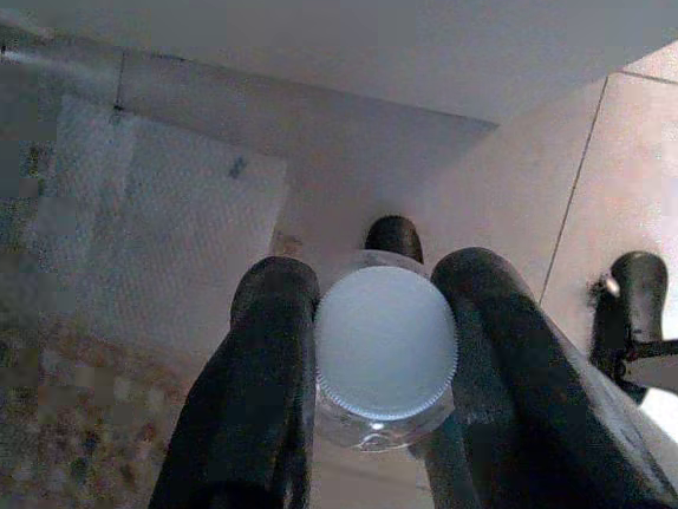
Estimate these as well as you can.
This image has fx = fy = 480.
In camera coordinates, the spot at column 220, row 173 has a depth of 60.7cm.
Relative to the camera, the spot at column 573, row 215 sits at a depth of 59.5cm.
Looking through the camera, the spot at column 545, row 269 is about 60.5cm away.
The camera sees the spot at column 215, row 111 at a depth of 60.0cm.
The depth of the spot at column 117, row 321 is 65.1cm.
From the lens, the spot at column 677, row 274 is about 59.6cm away.
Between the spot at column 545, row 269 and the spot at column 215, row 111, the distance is 45.7cm.
